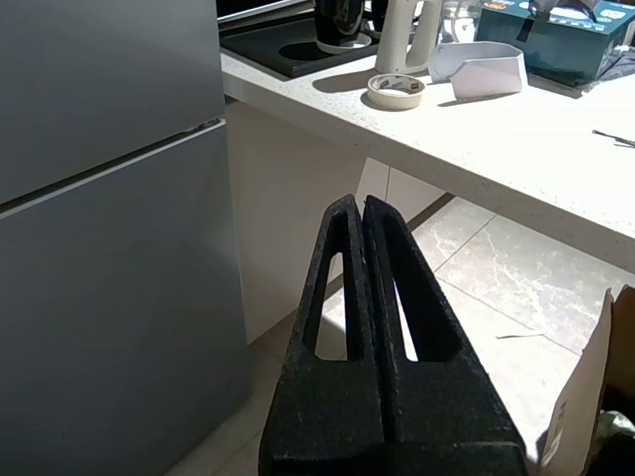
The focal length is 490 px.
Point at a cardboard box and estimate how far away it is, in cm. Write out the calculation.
Pixel: (568, 42)
Edge pixels: (478, 24), (613, 47)
Span in the image = √((613 − 478)² + (47 − 24)²) = 137 px
Actual span ≈ 19.6 cm
Distance = focal length × actual span / span in the image = 490 × 19.6 / 137 = 70.1 cm
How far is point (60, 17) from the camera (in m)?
0.509
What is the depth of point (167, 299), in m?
0.804
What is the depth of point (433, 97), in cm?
69.0
